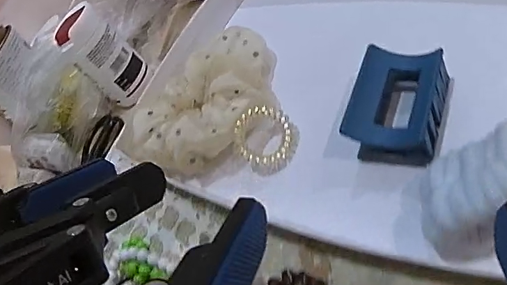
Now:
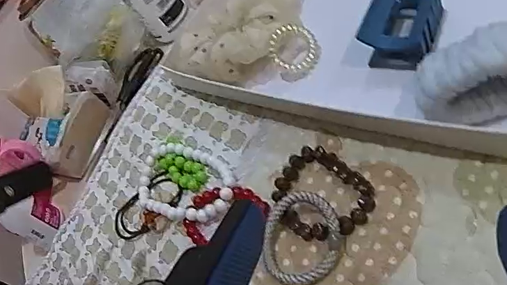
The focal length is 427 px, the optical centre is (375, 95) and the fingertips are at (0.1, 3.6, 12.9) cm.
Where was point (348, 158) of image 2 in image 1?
out of view
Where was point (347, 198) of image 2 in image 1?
out of view
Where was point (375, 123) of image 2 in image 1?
[370, 254]
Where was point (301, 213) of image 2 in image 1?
out of view
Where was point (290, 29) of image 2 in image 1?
[259, 111]
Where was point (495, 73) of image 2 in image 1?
out of view
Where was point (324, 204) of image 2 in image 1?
out of view
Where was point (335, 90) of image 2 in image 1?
[318, 196]
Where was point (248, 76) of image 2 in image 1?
[214, 166]
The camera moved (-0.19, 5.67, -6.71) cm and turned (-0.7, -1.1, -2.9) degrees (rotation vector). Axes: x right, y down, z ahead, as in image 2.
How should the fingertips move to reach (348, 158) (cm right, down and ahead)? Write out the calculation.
Same point in image 1: out of view, so can't triangulate
Depth by eye ≈ 28.2 cm
Right of the camera = (x − centre x) × depth / focal length = (348 − 375) × 28.2 / 427 = -1.8 cm
Down from the camera = (y − centre y) × depth / focal length = (158 − 95) × 28.2 / 427 = 4.2 cm
Offset = (right, down, depth) − fingertips = (-1.8, 4.2, 28.2) − (0.1, 3.6, 12.9) = (-1.9, 0.6, 15.3) cm
Would the fingertips close on that exact spot? no
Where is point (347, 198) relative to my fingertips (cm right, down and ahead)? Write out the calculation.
Same point in image 1: out of view, so can't triangulate
Depth by eye ≈ 26.6 cm
Right of the camera ≈ -1.8 cm
Down from the camera ≈ 6.6 cm
Offset = (right, down, depth) − fingertips = (-1.8, 6.6, 26.6) − (0.1, 3.6, 12.9) = (-1.9, 3.0, 13.7) cm
Would the fingertips close on that exact spot? no
